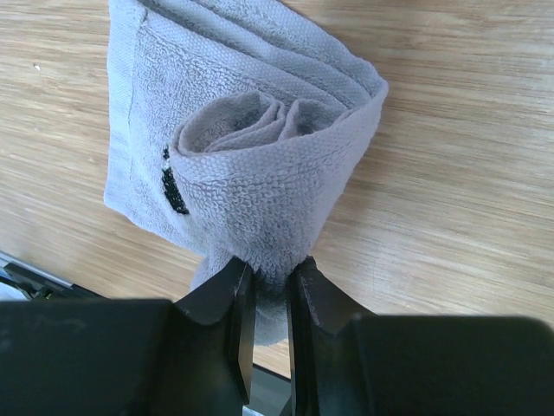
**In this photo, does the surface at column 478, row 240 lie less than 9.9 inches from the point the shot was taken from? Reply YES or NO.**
YES

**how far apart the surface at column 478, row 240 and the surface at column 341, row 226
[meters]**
around 0.062 meters

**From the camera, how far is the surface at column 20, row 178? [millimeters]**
around 296 millimeters

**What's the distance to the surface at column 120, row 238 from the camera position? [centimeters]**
around 28.5 centimeters

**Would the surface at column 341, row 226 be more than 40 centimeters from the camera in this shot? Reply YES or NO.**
NO

